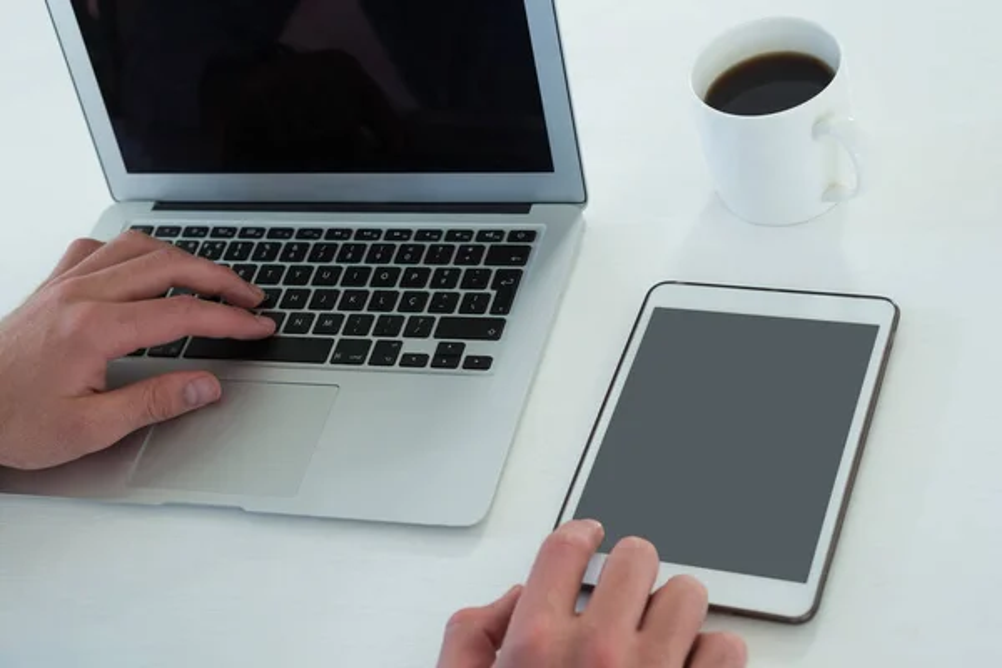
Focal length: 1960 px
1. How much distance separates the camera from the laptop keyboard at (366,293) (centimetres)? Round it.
About 124 centimetres
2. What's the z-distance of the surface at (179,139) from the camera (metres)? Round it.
About 1.33 metres
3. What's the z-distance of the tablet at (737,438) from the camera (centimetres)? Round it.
About 109 centimetres
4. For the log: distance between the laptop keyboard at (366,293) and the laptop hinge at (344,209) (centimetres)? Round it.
About 9 centimetres
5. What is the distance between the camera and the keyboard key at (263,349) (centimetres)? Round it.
About 124 centimetres
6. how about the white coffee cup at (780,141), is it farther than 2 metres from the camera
No
